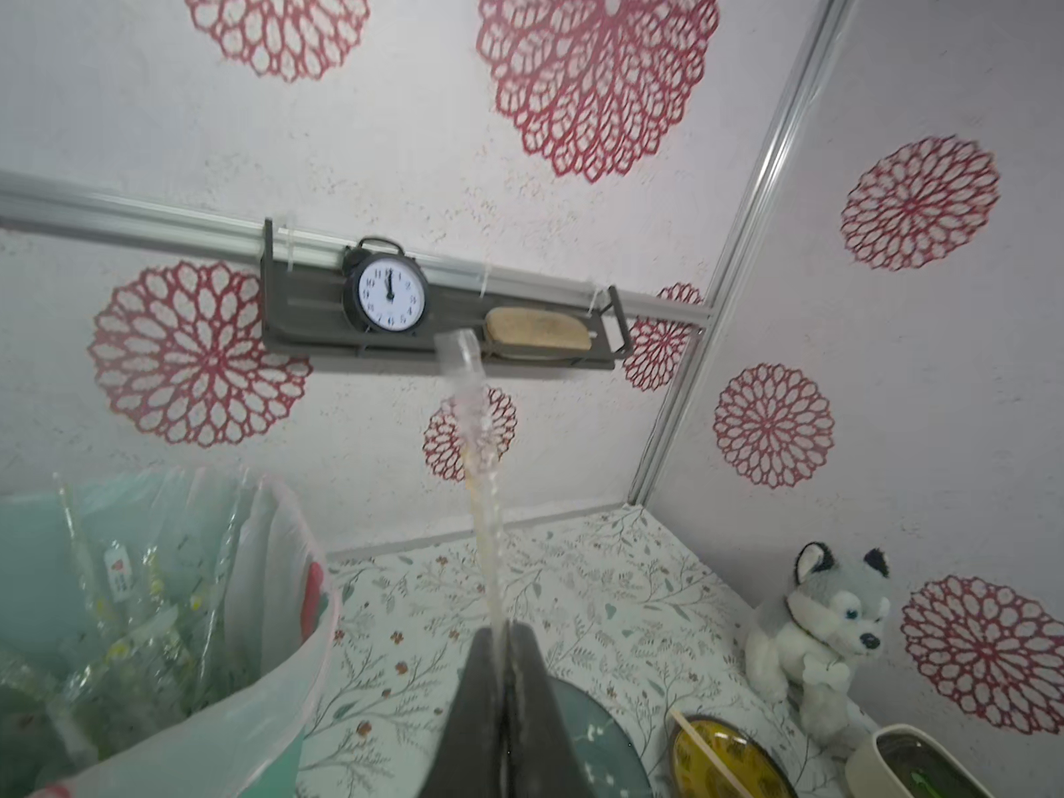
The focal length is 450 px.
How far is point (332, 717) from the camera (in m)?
0.467
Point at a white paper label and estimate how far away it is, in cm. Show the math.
Position in the image: (117, 563)
Opposite edges: (113, 545), (126, 600)
Size in the image = √((126 - 113)² + (600 - 545)²) = 57 px
Real size ≈ 4.1 cm
Depth = focal length · real size / size in the image = 450 · 4.1 / 57 = 32.4 cm
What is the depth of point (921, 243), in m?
0.639
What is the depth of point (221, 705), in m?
0.212
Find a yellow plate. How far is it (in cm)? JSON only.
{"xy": [755, 769], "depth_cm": 53.2}
